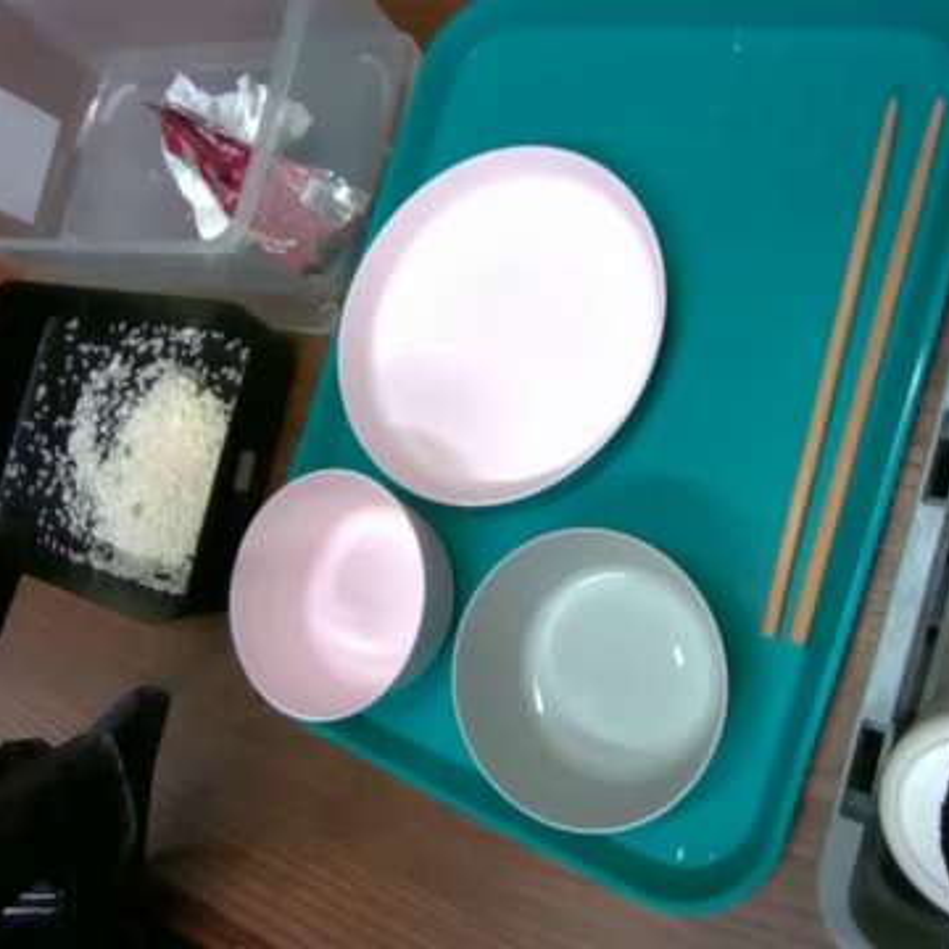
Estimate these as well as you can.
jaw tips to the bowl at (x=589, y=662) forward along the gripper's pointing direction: 247 mm.
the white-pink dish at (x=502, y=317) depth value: 442 mm.
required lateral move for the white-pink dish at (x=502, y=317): Left.
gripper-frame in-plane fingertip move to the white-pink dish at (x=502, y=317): 18 mm to the left, 40 mm down.
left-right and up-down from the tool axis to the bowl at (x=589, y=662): 24 mm to the right, 170 mm down.
